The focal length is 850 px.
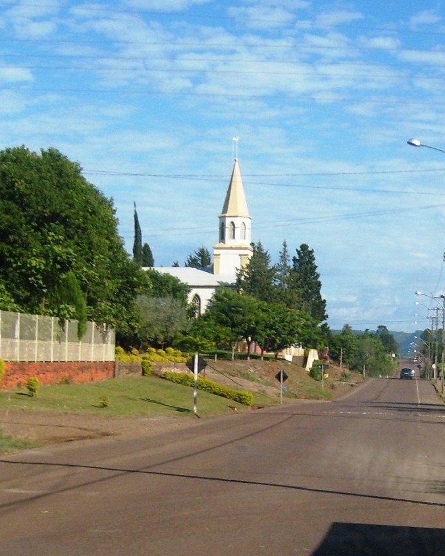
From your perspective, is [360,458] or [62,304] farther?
[62,304]

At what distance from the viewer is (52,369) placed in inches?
1332

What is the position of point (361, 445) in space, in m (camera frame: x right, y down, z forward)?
(3.43, 4.12, 20.90)

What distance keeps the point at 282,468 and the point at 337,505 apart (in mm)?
4188

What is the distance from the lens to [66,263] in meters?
36.6

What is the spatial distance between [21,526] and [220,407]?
93.1ft

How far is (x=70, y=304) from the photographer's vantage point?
37.6 meters

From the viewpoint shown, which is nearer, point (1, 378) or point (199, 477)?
point (199, 477)

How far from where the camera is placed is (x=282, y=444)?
20.4 m

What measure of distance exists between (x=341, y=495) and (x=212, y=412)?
22.6 m

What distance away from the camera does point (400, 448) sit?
20.5 m

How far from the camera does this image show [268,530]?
9.57m

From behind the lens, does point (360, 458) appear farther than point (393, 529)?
Yes

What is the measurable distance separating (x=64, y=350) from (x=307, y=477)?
76.5 feet

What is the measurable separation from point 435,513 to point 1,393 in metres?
19.1

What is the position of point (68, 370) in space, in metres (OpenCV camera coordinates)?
(-6.53, 3.91, 35.96)

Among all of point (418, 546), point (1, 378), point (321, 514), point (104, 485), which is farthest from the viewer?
point (1, 378)

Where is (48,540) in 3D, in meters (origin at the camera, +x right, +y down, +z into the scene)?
(-1.78, 2.68, 8.72)

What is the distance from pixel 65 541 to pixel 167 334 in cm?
6213

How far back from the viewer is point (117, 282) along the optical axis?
4552 cm

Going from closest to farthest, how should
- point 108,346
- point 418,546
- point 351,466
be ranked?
point 418,546 < point 351,466 < point 108,346

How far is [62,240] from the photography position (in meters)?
37.3

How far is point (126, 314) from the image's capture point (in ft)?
156
